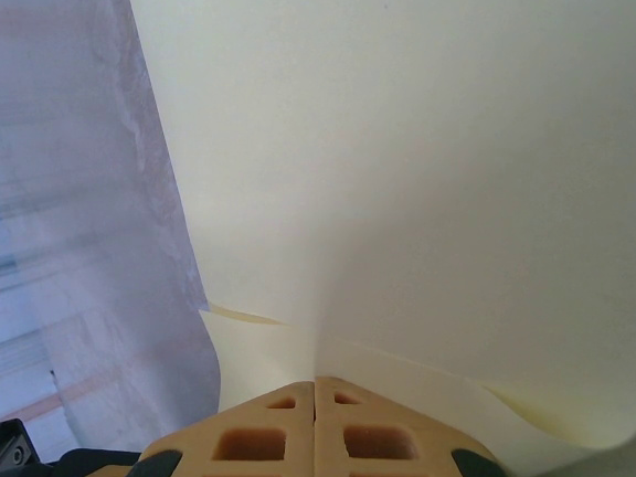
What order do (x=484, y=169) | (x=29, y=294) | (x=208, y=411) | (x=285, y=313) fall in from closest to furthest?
(x=484, y=169)
(x=285, y=313)
(x=208, y=411)
(x=29, y=294)

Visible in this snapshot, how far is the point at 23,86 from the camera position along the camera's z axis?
0.22 metres

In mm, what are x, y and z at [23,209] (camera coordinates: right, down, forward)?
(-243, -24, 354)

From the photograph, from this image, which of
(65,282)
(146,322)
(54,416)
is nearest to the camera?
(146,322)

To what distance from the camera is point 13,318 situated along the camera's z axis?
1.904 ft

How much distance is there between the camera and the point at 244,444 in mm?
73

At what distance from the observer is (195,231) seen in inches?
4.59

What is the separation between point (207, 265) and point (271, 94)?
5.6 centimetres

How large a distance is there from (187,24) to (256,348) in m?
0.07

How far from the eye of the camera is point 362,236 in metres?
0.07

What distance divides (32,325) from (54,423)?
0.558 ft

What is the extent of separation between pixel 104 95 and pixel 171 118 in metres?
0.05

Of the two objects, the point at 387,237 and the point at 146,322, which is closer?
the point at 387,237

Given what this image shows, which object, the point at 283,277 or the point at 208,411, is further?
the point at 208,411

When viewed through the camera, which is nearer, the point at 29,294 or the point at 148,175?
the point at 148,175

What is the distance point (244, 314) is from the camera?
11.0 centimetres

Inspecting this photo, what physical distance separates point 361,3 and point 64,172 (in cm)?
19.9

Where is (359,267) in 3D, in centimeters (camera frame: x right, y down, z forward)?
(0.7, 0.5, 7.3)

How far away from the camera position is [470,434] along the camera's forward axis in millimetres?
65

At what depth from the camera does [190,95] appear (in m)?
0.10

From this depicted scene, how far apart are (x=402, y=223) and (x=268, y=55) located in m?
0.04

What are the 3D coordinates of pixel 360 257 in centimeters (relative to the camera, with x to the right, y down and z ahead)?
(0.7, 0.3, 7.2)

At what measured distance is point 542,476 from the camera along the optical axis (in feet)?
0.19
